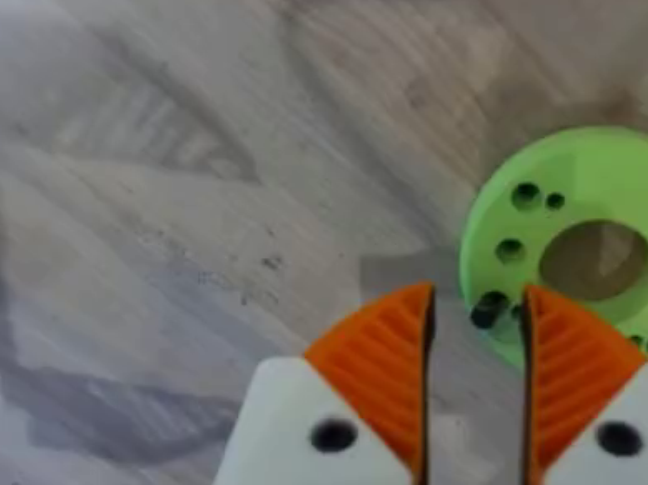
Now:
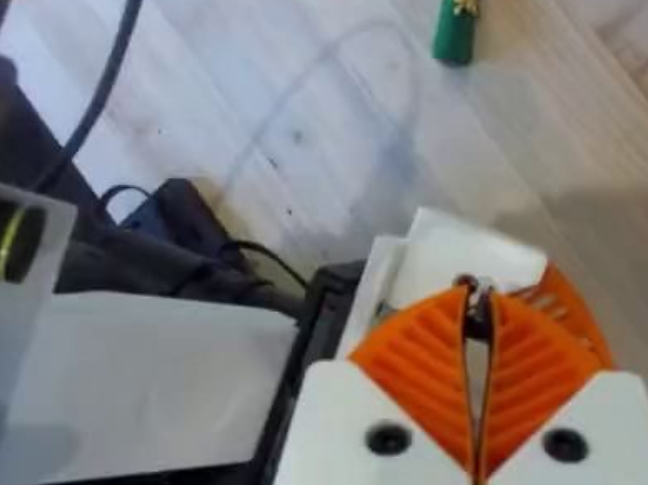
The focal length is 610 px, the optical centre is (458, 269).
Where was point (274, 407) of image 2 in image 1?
out of view
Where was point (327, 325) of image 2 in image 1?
out of view
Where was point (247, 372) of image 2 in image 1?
out of view
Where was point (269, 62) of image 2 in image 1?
out of view
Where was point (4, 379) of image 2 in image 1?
out of view
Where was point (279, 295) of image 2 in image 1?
out of view
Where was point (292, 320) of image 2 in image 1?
out of view
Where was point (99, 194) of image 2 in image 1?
out of view
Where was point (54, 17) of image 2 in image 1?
out of view
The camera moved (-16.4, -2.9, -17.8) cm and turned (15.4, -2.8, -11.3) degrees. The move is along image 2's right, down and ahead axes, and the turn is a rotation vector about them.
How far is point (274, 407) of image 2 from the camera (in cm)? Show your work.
Match in image 1: out of view, so can't triangulate
Depth ≈ 22.6 cm
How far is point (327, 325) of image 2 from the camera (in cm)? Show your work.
Match in image 1: out of view, so can't triangulate
Depth ≈ 22.5 cm
